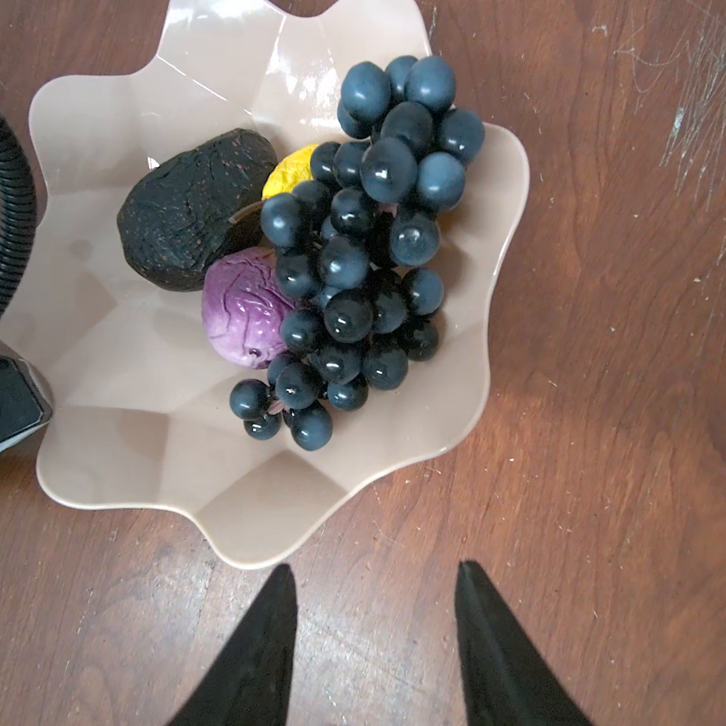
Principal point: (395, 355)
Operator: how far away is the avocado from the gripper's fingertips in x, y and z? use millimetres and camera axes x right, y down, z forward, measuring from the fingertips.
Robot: (-86, -115, 97)
